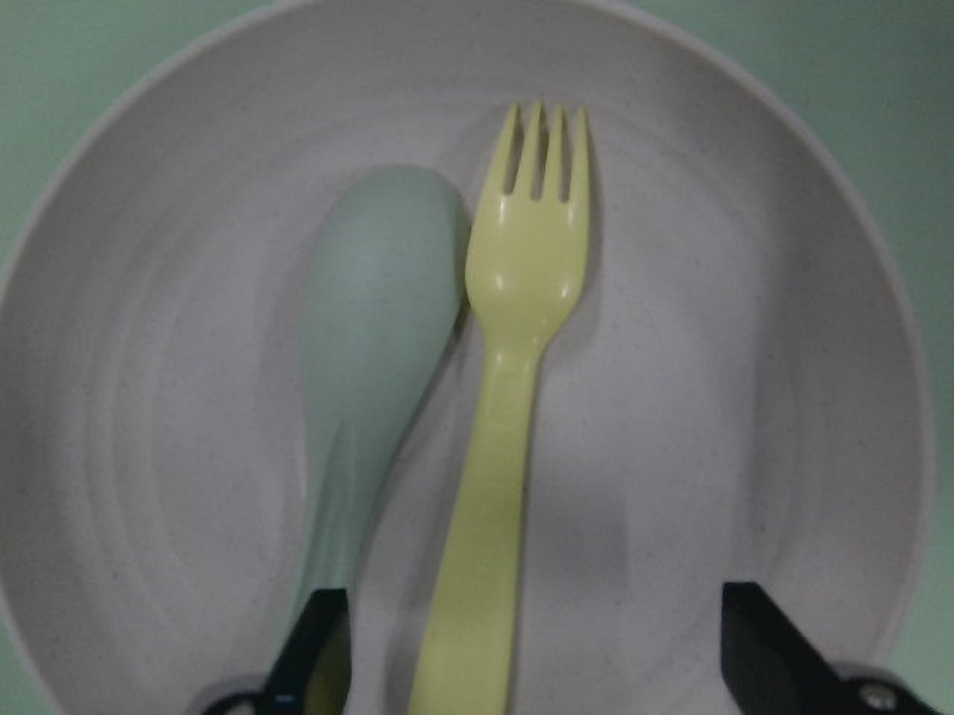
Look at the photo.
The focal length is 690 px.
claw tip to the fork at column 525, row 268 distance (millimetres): 79
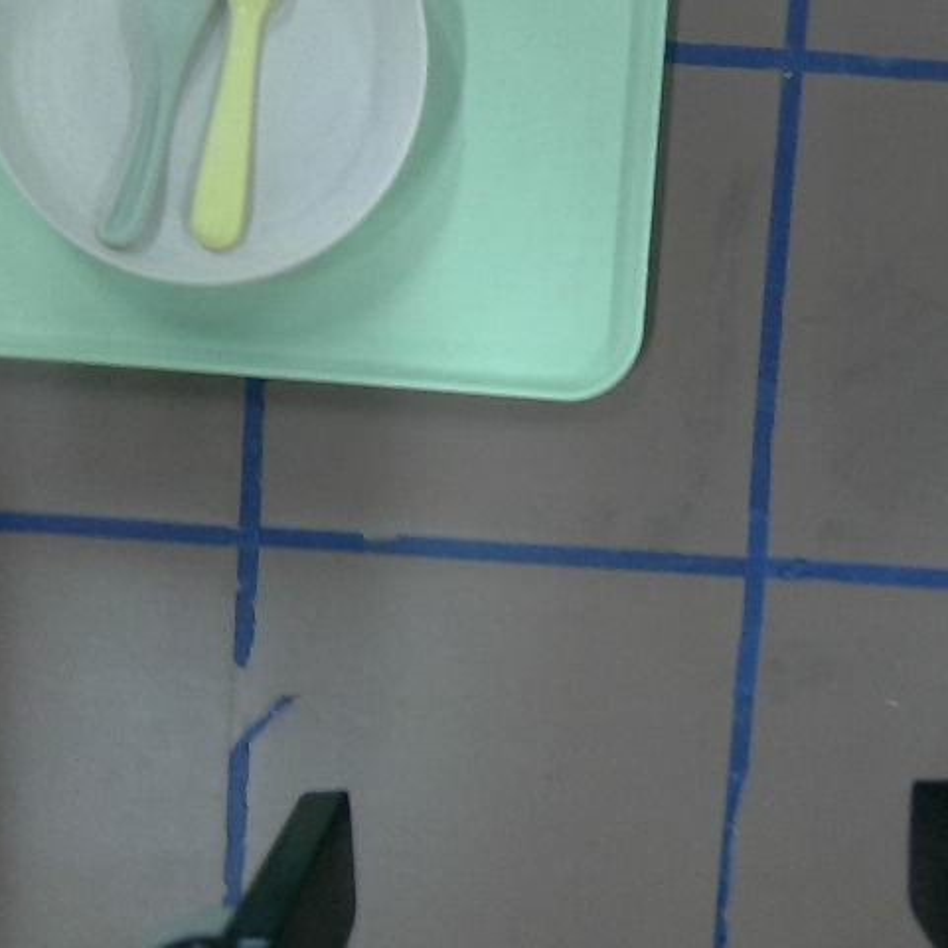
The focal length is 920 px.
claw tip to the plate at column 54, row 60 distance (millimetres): 429
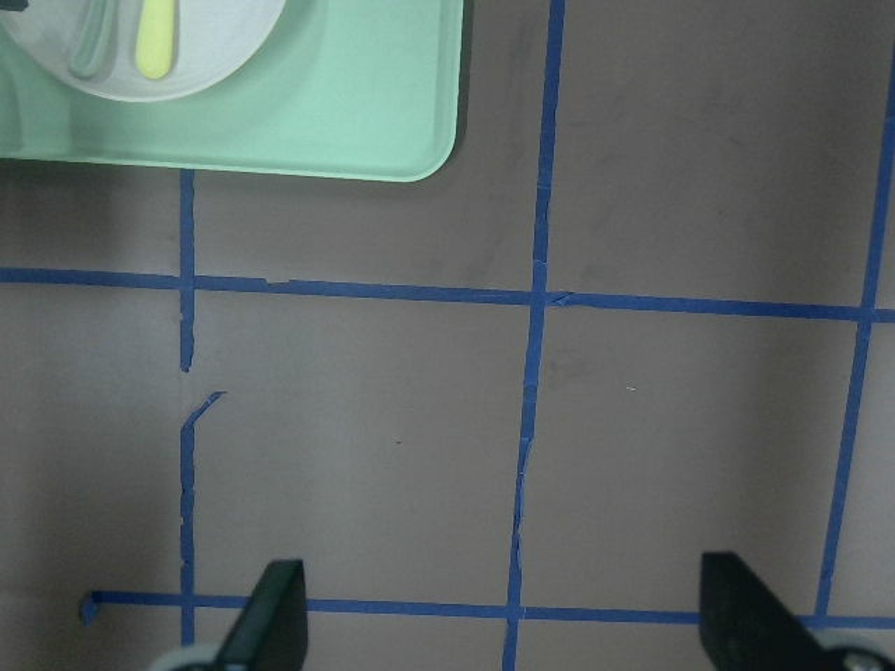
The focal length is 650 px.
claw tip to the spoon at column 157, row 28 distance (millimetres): 414
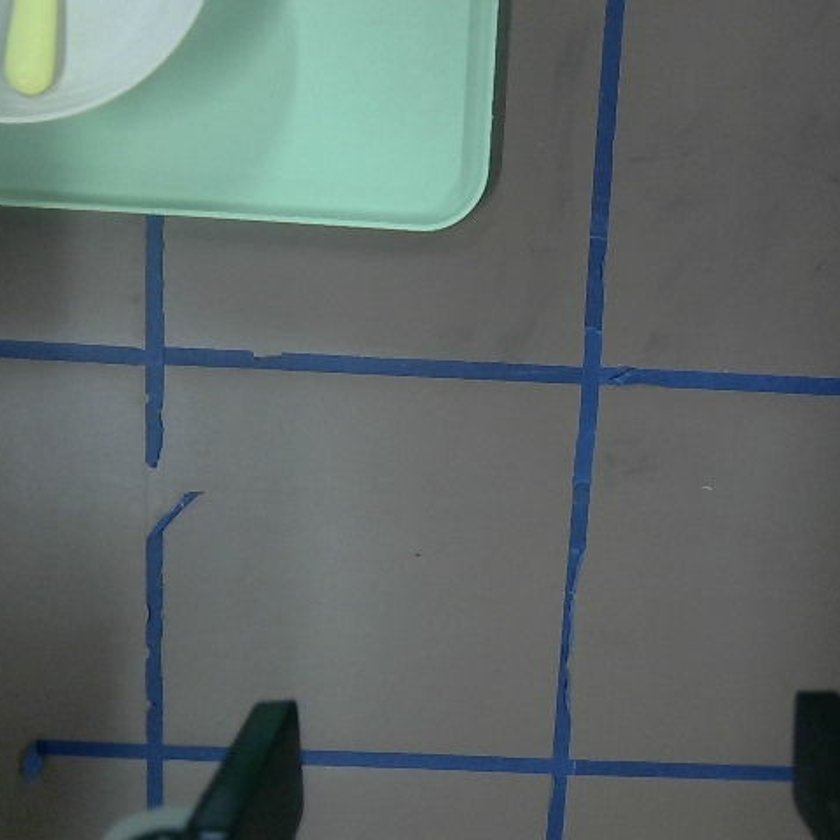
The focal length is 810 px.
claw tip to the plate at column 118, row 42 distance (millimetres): 417
